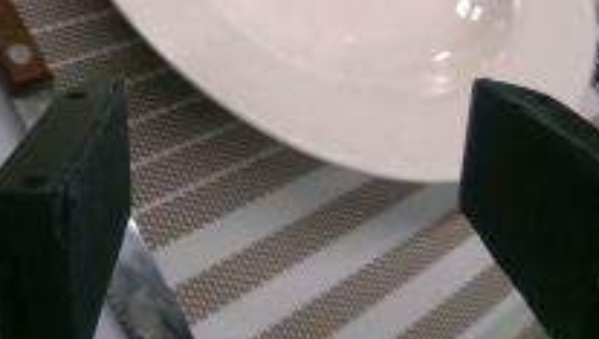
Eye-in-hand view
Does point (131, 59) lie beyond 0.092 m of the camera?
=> Yes.
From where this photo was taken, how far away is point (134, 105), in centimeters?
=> It's about 19.0 cm away.
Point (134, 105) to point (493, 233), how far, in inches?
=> 4.9 in or so.
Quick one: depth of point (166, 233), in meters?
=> 0.180 m from the camera.
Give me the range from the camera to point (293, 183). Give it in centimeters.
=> About 20.7 cm from the camera.
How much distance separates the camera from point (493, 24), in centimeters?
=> The depth is 24.7 cm.
